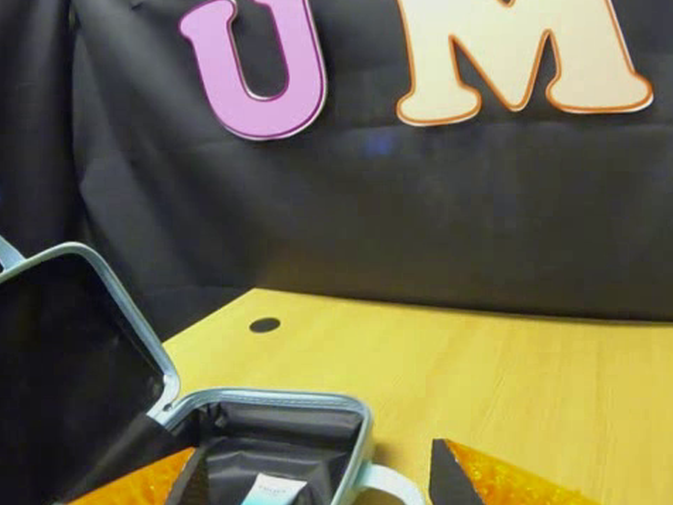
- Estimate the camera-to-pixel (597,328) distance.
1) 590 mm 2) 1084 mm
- 1) 590 mm
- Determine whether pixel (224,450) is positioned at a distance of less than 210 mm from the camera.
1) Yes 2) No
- 2) No
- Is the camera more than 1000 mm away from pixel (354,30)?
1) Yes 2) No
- 2) No
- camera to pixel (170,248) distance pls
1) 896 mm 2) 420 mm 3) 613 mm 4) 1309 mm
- 1) 896 mm
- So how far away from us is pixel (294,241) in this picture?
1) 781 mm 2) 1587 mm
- 1) 781 mm
